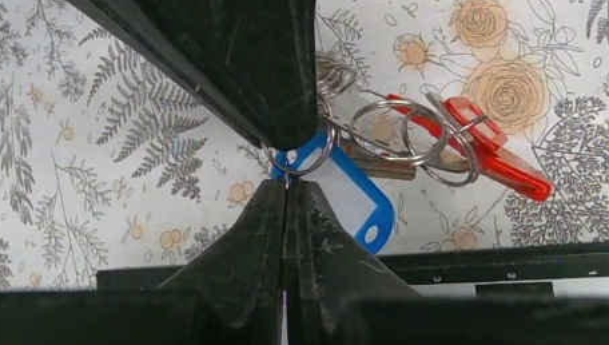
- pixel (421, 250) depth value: 0.316 m
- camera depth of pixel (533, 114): 0.292 m
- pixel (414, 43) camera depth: 0.313 m
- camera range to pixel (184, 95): 0.367 m
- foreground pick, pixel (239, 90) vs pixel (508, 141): pixel (239, 90)
